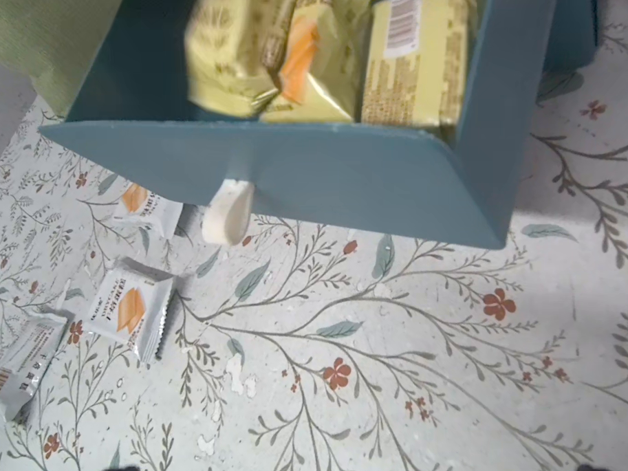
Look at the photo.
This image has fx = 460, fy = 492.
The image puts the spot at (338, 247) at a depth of 27.5cm.
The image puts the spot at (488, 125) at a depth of 11.6cm.
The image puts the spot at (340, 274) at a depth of 26.6cm.
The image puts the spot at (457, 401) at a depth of 20.2cm.
